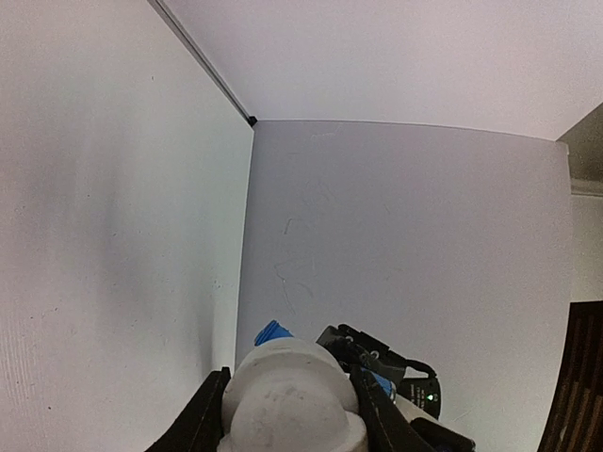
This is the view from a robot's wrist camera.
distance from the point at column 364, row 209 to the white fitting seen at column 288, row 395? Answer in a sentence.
From the point at column 364, row 209 to the white fitting seen at column 288, row 395 it is 78.3 centimeters.
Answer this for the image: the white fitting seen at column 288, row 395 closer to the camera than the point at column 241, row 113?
Yes.
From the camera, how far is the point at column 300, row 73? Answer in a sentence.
In this image, the depth of the point at column 300, row 73 is roughly 64.4 centimeters.
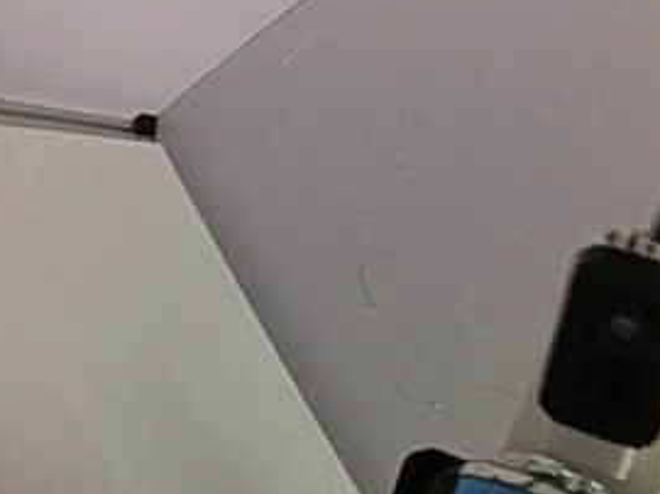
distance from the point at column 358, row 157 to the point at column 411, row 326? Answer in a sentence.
From the point at column 358, row 157 to the point at column 411, row 326 it is 18.4 centimeters.
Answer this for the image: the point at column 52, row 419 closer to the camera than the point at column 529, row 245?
Yes.
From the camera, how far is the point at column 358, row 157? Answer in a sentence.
In this image, the depth of the point at column 358, row 157 is roughly 86.9 centimeters.
